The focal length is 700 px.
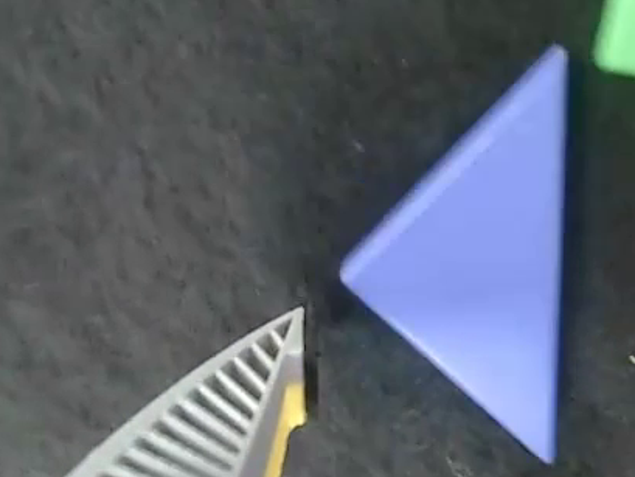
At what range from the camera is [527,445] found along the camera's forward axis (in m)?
0.12

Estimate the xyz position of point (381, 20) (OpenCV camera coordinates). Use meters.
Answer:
(0.009, -0.032, 0.104)

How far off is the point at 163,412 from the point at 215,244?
3.3cm

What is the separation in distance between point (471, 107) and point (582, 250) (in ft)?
0.09

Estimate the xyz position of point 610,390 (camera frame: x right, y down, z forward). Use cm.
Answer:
(4.8, 2.5, 11.5)

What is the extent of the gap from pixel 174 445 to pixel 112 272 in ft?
0.14

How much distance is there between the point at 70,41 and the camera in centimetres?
11.5

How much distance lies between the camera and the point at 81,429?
0.14 metres

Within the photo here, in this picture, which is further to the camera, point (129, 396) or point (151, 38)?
point (129, 396)

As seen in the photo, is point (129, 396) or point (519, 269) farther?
point (129, 396)

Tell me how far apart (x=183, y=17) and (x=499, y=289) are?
66 mm

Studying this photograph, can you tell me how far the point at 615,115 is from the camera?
102 millimetres

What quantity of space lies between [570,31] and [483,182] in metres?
0.03

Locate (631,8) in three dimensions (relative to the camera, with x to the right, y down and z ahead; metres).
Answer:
(0.043, -0.032, 0.095)

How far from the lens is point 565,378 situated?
11.6cm

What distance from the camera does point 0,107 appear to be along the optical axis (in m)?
0.12

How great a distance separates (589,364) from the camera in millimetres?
114

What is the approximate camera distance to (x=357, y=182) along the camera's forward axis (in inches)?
4.44

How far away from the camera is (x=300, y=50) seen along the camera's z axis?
108mm

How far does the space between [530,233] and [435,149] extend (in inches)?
0.78

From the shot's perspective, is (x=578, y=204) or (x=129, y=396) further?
(x=129, y=396)
